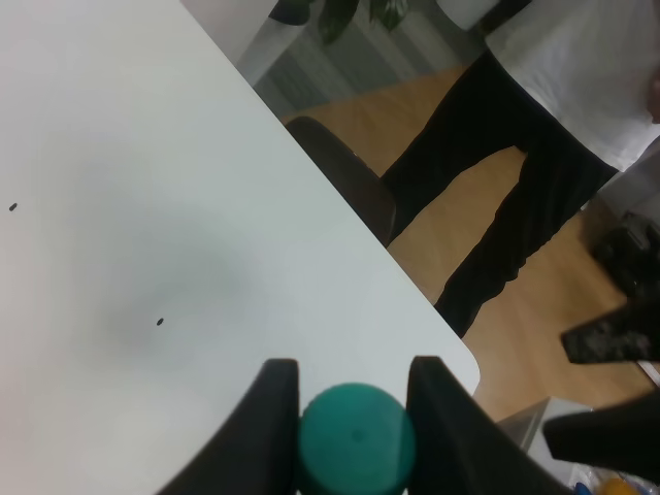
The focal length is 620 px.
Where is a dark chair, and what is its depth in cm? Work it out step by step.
Pixel: (347, 180)
Edge pixels: (302, 116), (392, 226)
Size in the image = sqrt((392 - 302)^2 + (226 - 116)^2) = 142 px
Real size ≈ 27.9 cm
Distance = focal length * real size / size in the image = 620 * 27.9 / 142 = 121.8 cm
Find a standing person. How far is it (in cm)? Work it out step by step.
Pixel: (536, 154)
Edge pixels: (464, 73), (589, 198)
Size in the image = sqrt((589 - 464)^2 + (198 - 73)^2) = 177 px
Real size ≈ 34.3 cm
Distance = focal length * real size / size in the image = 620 * 34.3 / 177 = 120.1 cm
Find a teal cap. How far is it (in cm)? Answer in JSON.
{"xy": [357, 437], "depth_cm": 10.2}
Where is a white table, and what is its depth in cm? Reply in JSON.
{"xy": [125, 205], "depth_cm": 49.0}
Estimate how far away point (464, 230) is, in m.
2.515
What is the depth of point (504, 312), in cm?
233.8
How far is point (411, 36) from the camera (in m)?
3.429
